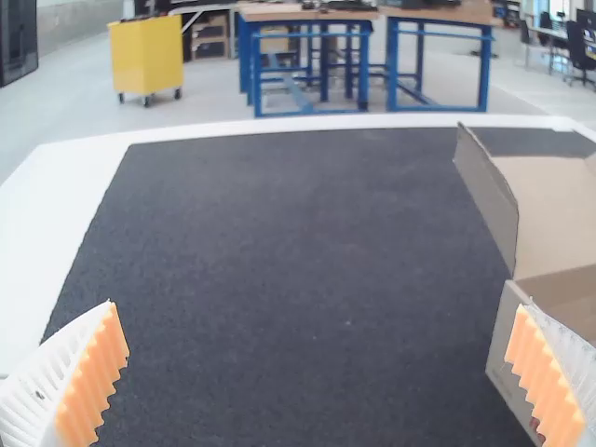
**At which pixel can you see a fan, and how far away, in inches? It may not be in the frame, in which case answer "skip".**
skip

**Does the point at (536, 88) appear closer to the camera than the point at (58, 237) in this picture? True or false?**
false

